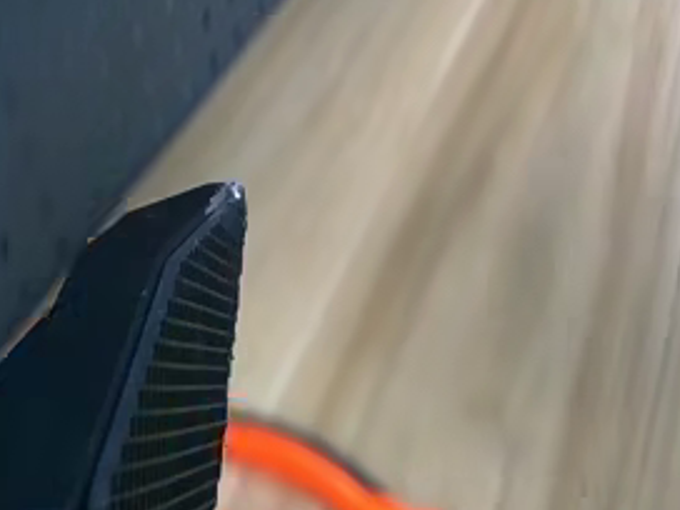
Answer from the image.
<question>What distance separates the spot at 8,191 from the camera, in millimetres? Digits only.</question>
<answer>332</answer>
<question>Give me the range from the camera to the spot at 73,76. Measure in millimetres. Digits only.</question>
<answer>347</answer>
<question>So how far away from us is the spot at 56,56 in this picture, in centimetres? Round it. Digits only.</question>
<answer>33</answer>
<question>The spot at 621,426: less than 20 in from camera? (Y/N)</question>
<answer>Y.</answer>
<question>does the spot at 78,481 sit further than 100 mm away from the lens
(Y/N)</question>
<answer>N.</answer>
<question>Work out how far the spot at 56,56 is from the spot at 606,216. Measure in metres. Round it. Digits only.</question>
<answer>0.21</answer>
